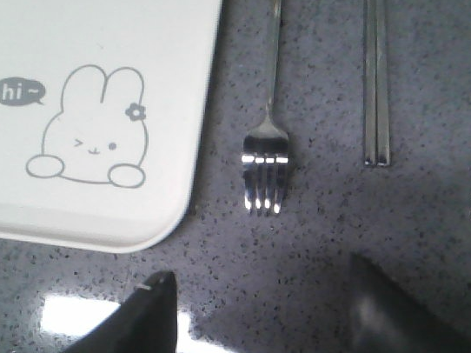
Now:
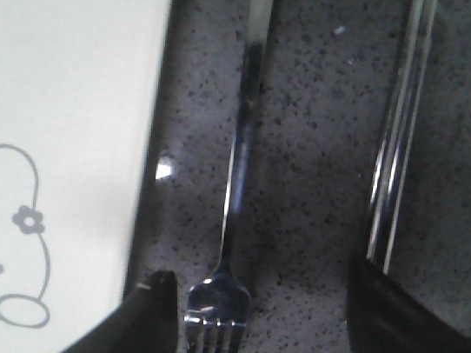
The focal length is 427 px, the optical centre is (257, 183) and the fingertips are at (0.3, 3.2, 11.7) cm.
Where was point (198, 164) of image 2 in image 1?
[245, 70]
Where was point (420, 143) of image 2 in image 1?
[393, 42]
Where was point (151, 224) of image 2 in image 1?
[215, 112]
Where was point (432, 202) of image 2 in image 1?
[412, 78]
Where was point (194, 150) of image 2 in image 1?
[242, 62]
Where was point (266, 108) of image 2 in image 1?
[286, 32]
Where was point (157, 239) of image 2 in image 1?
[220, 121]
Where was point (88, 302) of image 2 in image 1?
[173, 165]
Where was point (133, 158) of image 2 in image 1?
[203, 66]
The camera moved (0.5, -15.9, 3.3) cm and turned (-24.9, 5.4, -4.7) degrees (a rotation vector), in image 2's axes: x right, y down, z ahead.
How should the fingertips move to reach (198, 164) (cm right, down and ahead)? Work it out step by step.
In image 1: (245, 70)
Lens distortion: small
With the camera's turn undone = (245, 70) rotated by (24.9, -5.4, 4.7) degrees = (216, -176)
Shift in y = -176 − 164 = -340 px
Pixels from centre = -176 − 183 = -359 px
Depth = (focal length × move down − pixels from centre × move ahead) / shift = (427 × (-15.9) − (-359) × 3.3) / (-340) = (-6789.3 − (-1184.7)) / (-340) = -5604.6 / (-340) = 16.5 cm
Right of the camera = (x − centre x) × depth / focal length = (198 − 257) × 16.5 / 427 = -2.3 cm
Down from the camera = (y − centre y) × depth / focal length = (164 − 183) × 16.5 / 427 = -0.7 cm
From the fingertips = (right, down, depth) − fingertips = (-2.3, -0.7, 16.5) − (0.3, 3.2, 11.7) = (-2.6, -3.9, 4.8) cm
Is that point where the fingertips would close? no
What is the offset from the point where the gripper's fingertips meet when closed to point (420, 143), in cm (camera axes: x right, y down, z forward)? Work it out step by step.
In image 1: (393, 42)
Lens distortion: small
With the camera's turn undone = (393, 42) rotated by (24.9, -5.4, 4.7) degrees = (404, -192)
Shift in y = -192 − 143 = -335 px
Pixels from centre = -192 − 183 = -375 px
Depth = (focal length × move down − pixels from centre × move ahead) / shift = (427 × (-15.9) − (-375) × 3.3) / (-335) = (-6789.3 − (-1237.5)) / (-335) = -5551.8 / (-335) = 16.6 cm
Right of the camera = (x − centre x) × depth / focal length = (420 − 257) × 16.6 / 427 = 6.3 cm
Down from the camera = (y − centre y) × depth / focal length = (143 − 183) × 16.6 / 427 = -1.6 cm
From the fingertips = (right, down, depth) − fingertips = (6.3, -1.6, 16.6) − (0.3, 3.2, 11.7) = (6.0, -4.8, 4.9) cm
Is that point where the fingertips would close? no
